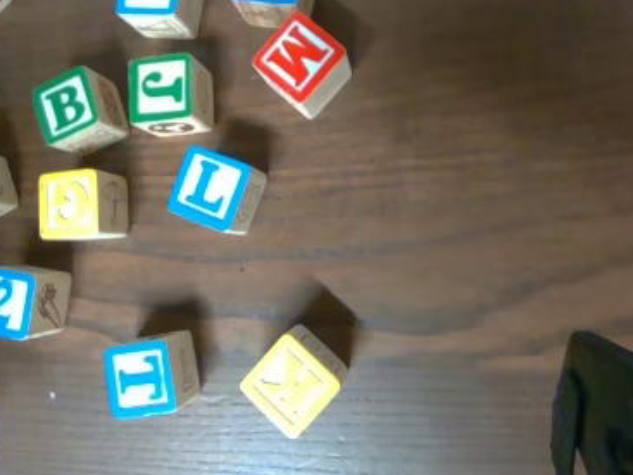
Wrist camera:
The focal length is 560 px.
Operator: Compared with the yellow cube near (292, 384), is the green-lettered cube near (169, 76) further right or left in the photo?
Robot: left
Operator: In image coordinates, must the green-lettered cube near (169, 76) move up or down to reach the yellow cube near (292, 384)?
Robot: down
